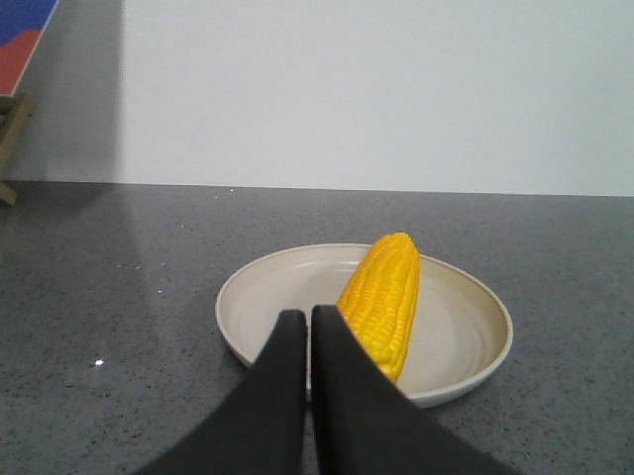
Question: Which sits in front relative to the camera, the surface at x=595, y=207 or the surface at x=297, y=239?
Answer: the surface at x=297, y=239

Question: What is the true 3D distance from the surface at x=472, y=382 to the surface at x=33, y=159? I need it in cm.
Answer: about 63.3 cm

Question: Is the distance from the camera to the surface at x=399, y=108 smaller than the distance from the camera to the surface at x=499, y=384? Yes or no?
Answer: no

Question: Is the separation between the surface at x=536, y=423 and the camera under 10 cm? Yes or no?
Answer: no

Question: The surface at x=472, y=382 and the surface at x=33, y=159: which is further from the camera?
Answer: the surface at x=33, y=159

